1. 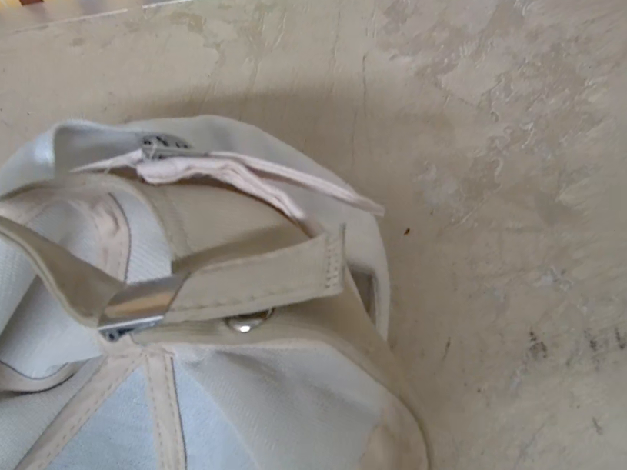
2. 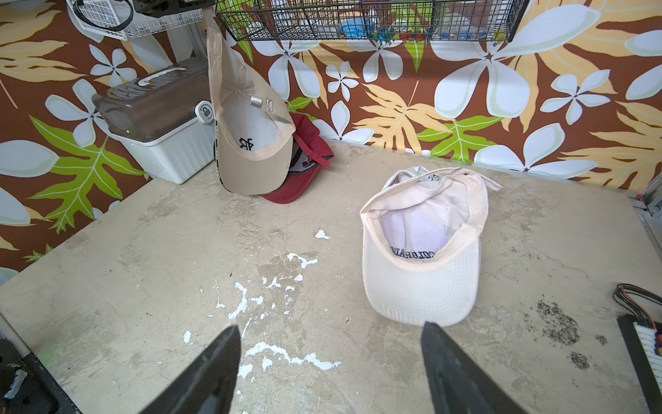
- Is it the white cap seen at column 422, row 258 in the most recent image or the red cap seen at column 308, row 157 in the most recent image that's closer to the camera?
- The white cap.
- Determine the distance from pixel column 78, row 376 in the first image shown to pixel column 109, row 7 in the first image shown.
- Approximately 24.6 cm.
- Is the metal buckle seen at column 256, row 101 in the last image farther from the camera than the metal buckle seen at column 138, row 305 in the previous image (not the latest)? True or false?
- True.
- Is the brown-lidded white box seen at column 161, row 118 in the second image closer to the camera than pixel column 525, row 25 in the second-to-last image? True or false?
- False.
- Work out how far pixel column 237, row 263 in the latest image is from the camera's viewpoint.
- Approximately 45.3 cm.
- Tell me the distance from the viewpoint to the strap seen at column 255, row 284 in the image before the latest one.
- Approximately 12.6 cm.
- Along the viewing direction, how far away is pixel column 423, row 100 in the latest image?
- Approximately 58.1 cm.
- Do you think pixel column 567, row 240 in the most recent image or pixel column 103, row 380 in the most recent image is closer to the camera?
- Pixel column 103, row 380 in the most recent image.
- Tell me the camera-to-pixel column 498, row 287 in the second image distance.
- Approximately 37.2 cm.
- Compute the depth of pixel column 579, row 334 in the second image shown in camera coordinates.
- Approximately 31.7 cm.
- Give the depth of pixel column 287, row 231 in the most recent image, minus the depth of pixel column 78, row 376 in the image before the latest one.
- 28.4 cm.
